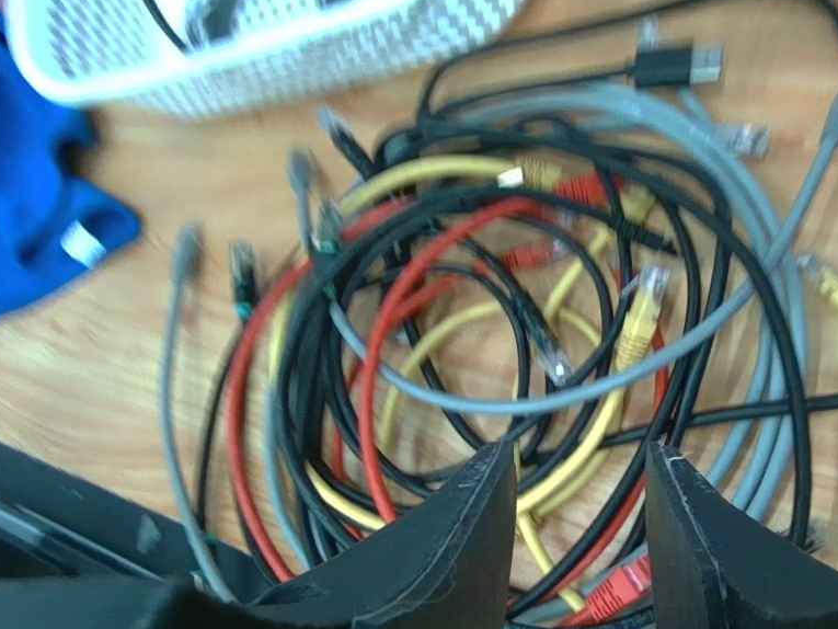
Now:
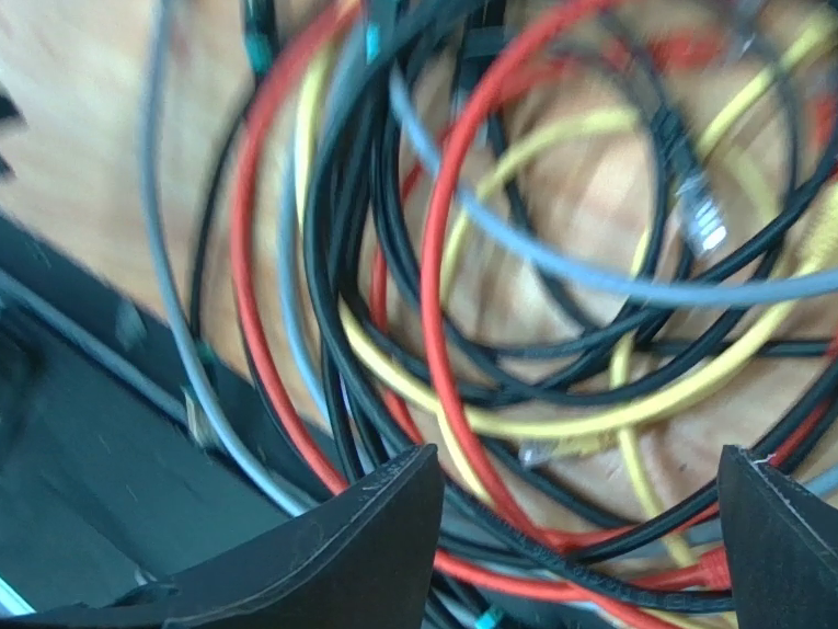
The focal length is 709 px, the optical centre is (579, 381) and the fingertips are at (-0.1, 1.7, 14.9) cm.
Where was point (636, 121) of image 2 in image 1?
[501, 303]
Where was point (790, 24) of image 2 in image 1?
[589, 231]
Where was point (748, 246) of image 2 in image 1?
[586, 364]
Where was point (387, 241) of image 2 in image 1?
[339, 419]
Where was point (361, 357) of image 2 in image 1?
[328, 503]
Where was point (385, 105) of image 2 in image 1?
[328, 323]
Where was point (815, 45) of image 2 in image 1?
[606, 240]
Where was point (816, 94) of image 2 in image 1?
[612, 269]
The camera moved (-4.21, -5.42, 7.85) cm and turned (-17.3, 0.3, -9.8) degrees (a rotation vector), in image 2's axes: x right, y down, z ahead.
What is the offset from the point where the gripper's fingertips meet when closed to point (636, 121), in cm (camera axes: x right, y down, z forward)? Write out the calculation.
Same point in image 1: (501, 303)
Lens distortion: small
Without the rotation = (501, 303) rotated by (17.3, -0.3, 9.8) degrees = (525, 58)
Parallax in x = 525 − 636 = -111 px
Pixels from centre = 525 − 579 = -54 px
Depth = (focal length × move right − pixels from centre × move ahead) ÷ parallax = (709 × (-4.21) − (-54) × 7.85) ÷ (-111) = (-2984.89 − (-423.9)) ÷ (-111) = -2560.99 ÷ (-111) = 23.1 cm
Right of the camera = (x − centre x) × depth ÷ focal length = (636 − 579) × 23.1 ÷ 709 = 1.9 cm
Down from the camera = (y − centre y) × depth ÷ focal length = (121 − 381) × 23.1 ÷ 709 = -8.5 cm
Offset = (right, down, depth) − fingertips = (1.9, -8.5, 23.1) − (-0.1, 1.7, 14.9) = (2.0, -10.2, 8.2) cm
Would closing now pinch that exact spot? no
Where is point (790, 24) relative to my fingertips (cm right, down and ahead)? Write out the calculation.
Same point in image 1: (589, 231)
Lens distortion: small
Without the rotation = (589, 231) rotated by (17.3, -0.3, 9.8) degrees = (635, -10)
Parallax in x = 635 − 790 = -155 px
Pixels from centre = 635 − 579 = 56 px
Depth = (focal length × move right − pixels from centre × move ahead) ÷ parallax = (709 × (-4.21) − 56 × 7.85) ÷ (-155) = (-2984.89 − 439.6) ÷ (-155) = -3424.49 ÷ (-155) = 22.1 cm
Right of the camera = (x − centre x) × depth ÷ focal length = (790 − 579) × 22.1 ÷ 709 = 6.6 cm
Down from the camera = (y − centre y) × depth ÷ focal length = (24 − 381) × 22.1 ÷ 709 = -11.1 cm
Offset = (right, down, depth) − fingertips = (6.6, -11.1, 22.1) − (-0.1, 1.7, 14.9) = (6.7, -12.8, 7.2) cm
Would closing now pinch that exact spot? no
